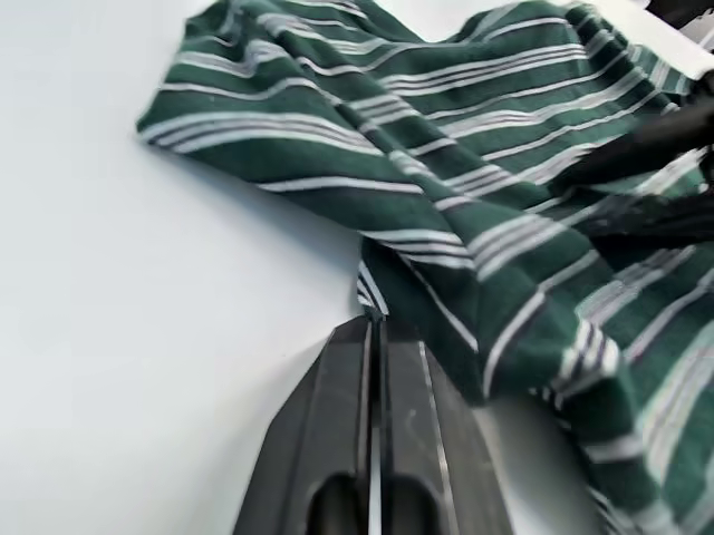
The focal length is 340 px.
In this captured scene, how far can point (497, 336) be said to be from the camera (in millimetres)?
87

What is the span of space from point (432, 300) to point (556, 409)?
47 millimetres

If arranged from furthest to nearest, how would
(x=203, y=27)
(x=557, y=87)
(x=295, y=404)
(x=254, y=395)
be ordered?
(x=557, y=87)
(x=203, y=27)
(x=254, y=395)
(x=295, y=404)

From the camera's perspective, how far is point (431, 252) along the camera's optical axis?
9.3 cm

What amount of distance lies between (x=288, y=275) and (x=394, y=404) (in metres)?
0.063

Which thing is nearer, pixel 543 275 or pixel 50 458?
pixel 50 458

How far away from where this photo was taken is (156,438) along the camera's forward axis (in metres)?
0.081

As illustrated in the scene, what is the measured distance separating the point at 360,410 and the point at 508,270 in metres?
0.061

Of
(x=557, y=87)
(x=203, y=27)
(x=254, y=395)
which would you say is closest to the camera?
(x=254, y=395)

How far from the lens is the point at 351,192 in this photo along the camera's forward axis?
96 millimetres

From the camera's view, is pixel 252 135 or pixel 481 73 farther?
pixel 481 73

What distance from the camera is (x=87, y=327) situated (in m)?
0.087

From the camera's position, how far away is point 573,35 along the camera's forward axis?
21.7cm

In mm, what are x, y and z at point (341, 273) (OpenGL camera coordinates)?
(-7, 6, -117)

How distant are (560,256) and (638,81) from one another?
21.1 cm

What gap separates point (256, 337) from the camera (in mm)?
98

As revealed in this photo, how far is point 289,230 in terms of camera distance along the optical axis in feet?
0.389

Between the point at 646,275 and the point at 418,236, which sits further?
the point at 646,275

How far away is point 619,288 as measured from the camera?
12.5 cm

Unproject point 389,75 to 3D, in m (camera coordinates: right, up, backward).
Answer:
(0.012, 0.098, -0.155)

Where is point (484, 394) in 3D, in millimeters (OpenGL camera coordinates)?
(32, -27, -88)

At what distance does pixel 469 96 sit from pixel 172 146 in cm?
13.4

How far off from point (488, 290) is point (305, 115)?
80 mm
